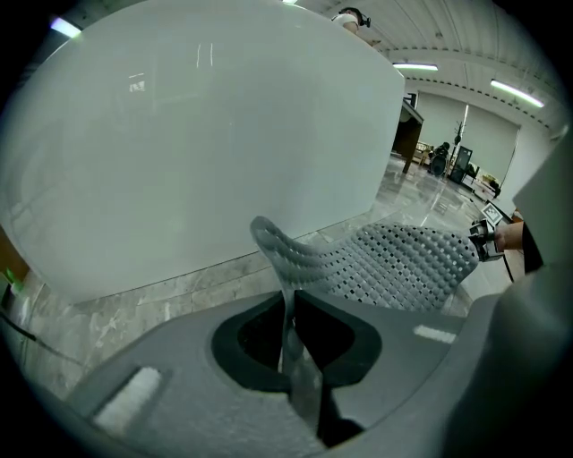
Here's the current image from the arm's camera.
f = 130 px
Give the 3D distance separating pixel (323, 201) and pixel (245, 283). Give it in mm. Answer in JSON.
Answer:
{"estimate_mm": 312}
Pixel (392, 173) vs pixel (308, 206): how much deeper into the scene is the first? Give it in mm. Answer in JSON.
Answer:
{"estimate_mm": 887}
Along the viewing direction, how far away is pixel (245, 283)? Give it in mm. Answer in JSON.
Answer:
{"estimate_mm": 309}
